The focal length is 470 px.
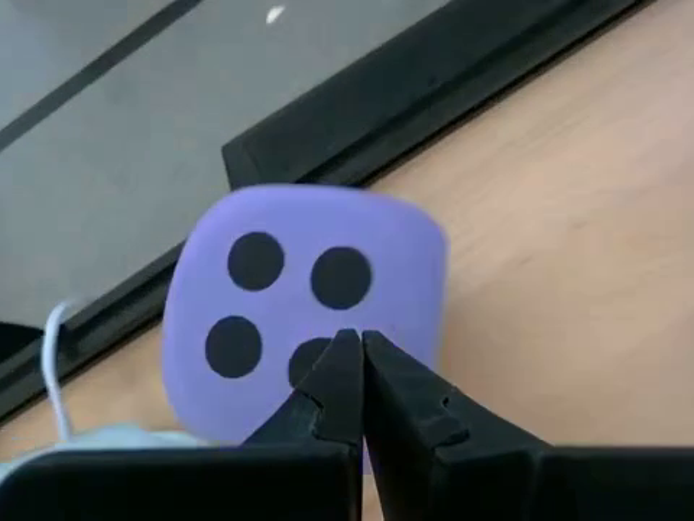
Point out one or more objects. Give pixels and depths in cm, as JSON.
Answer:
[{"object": "purple die", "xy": [285, 291], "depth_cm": 13.4}]

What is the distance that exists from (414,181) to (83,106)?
1.249m

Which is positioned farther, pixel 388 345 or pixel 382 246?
pixel 382 246

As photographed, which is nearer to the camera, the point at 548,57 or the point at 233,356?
the point at 233,356

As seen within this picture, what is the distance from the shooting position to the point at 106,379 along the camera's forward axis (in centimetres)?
22.0

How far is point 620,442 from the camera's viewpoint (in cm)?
17.8

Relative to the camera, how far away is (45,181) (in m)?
1.146

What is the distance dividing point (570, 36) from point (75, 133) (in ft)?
4.134

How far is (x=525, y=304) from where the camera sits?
195 mm

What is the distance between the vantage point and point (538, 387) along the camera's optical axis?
187 millimetres

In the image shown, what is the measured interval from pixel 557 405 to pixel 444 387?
0.429ft

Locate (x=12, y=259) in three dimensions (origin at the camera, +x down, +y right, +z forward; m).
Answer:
(-0.002, -0.843, 1.117)

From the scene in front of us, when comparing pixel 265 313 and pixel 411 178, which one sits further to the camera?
pixel 411 178

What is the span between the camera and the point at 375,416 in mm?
87

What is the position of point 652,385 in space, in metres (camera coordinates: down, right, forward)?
(0.047, 0.114, 0.181)

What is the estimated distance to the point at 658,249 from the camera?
19.1 cm

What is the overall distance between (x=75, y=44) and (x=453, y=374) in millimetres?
1452

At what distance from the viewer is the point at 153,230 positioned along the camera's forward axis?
1.052 metres
